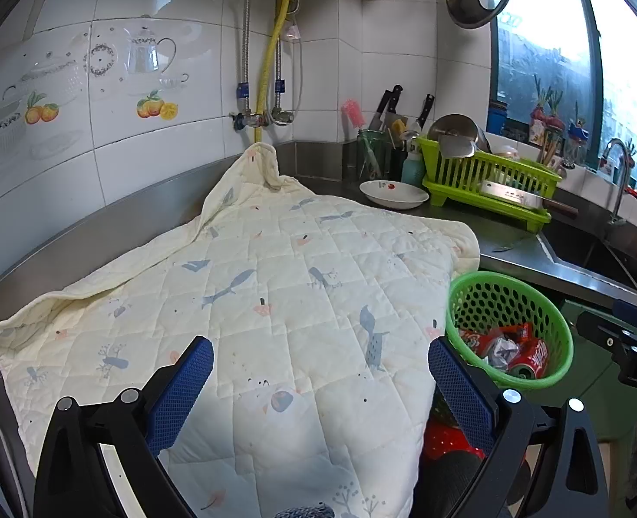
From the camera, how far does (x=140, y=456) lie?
4.1cm

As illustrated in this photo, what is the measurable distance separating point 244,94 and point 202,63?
0.142m

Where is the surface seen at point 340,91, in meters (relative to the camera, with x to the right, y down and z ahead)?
(0.066, -0.516, 0.709)

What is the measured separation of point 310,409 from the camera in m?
0.212

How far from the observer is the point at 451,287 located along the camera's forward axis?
423 millimetres

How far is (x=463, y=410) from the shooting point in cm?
7.2

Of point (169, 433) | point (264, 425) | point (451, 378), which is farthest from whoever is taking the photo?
point (264, 425)

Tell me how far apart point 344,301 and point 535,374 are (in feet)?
1.049

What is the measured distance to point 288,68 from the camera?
2.219 feet

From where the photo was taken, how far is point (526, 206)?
0.531 meters

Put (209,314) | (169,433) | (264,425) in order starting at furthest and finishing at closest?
1. (209,314)
2. (264,425)
3. (169,433)

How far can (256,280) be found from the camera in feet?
1.227

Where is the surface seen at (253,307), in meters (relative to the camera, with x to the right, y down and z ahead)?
(-0.081, 0.061, 0.324)

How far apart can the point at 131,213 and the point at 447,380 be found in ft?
1.680

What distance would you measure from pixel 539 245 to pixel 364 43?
0.893 metres

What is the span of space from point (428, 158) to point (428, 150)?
0.024 meters

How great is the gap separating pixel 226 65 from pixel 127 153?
0.322 m

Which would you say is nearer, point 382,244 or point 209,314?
point 209,314

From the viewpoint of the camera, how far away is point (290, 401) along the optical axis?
0.715 feet

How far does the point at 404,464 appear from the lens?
0.163 metres

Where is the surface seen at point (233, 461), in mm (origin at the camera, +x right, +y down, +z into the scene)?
(-69, 164, 164)

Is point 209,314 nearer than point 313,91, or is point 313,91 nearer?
point 209,314
